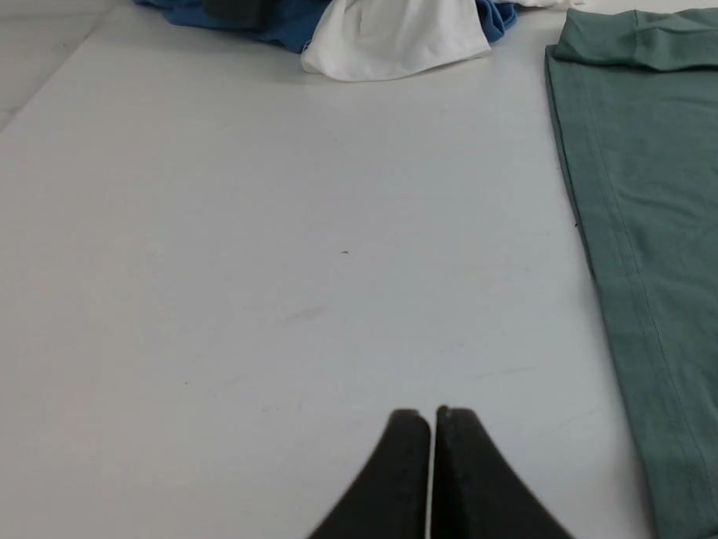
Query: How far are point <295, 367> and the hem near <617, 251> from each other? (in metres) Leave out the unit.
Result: 0.17
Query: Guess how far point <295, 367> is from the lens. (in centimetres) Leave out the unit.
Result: 32
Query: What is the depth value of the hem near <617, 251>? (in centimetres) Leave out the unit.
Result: 35
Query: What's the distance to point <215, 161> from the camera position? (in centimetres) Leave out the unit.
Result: 47
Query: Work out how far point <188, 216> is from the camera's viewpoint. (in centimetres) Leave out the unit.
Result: 42
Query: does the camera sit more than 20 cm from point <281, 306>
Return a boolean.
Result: True
